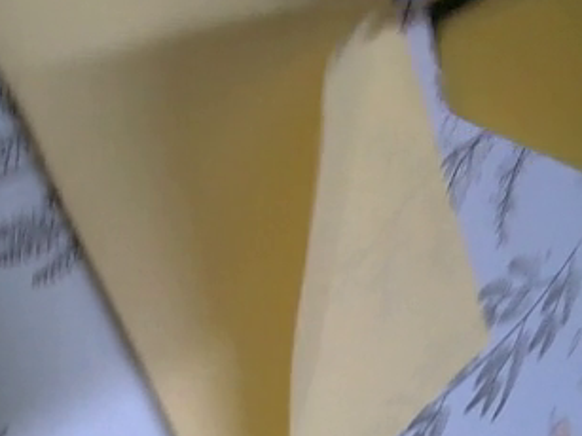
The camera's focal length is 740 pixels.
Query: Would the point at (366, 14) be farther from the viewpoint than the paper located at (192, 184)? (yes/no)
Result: Yes
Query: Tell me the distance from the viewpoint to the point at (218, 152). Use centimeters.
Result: 14.4
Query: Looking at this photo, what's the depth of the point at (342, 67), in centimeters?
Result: 16.8
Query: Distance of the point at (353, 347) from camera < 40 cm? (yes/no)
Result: Yes
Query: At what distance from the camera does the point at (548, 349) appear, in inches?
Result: 8.9
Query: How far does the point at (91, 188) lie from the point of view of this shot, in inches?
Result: 4.9
